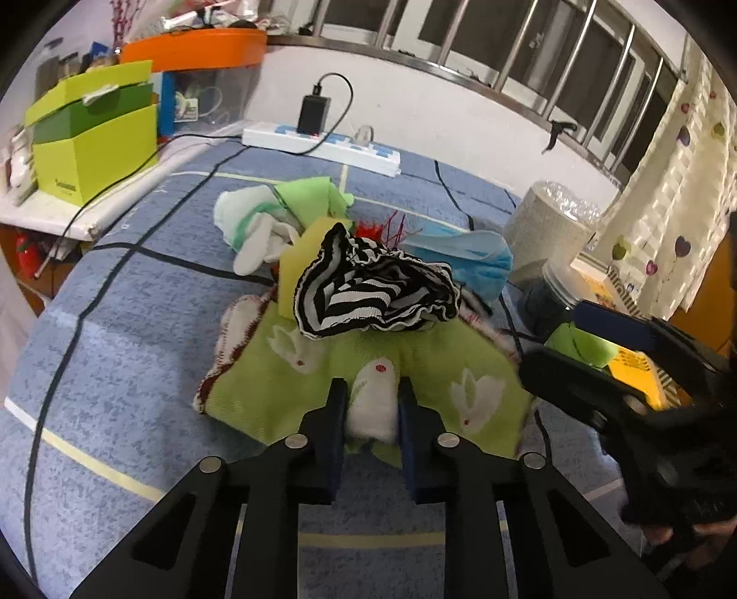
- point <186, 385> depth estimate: 0.127m
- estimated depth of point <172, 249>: 0.184m
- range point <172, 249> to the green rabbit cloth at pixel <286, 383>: 0.155m
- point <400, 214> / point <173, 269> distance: 0.241m
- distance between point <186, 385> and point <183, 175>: 0.275m
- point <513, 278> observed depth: 0.281m
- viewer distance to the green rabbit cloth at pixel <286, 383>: 0.126m
